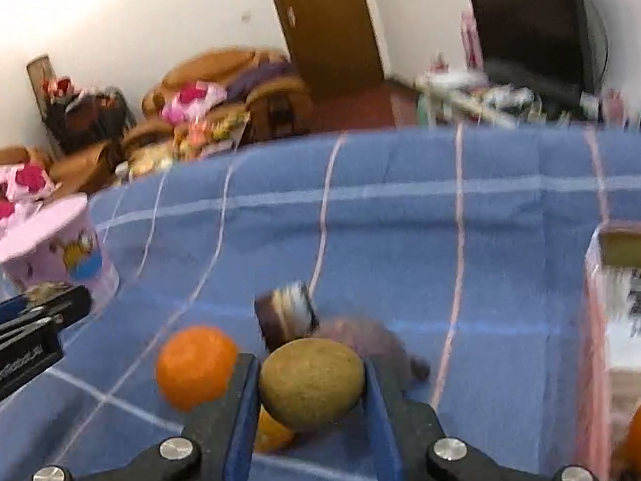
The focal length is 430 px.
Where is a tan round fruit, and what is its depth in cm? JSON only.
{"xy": [312, 382], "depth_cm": 10.5}
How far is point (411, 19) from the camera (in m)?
2.987
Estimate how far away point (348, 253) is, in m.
0.273
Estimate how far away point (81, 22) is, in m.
3.489
